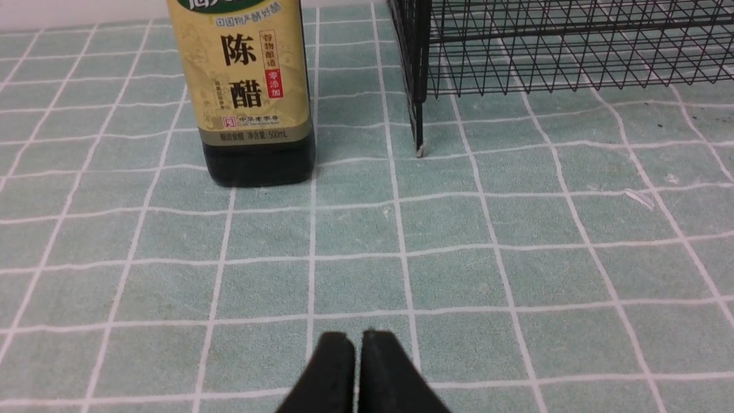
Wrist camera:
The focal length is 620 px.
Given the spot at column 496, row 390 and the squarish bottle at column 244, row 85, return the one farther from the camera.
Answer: squarish bottle at column 244, row 85
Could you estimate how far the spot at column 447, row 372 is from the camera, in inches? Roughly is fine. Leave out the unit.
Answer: 11
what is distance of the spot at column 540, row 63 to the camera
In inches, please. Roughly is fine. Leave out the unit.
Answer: 19
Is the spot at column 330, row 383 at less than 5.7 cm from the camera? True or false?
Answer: False.
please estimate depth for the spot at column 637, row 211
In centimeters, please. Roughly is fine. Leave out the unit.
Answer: 35
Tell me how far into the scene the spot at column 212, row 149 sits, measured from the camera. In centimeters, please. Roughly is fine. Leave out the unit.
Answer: 35
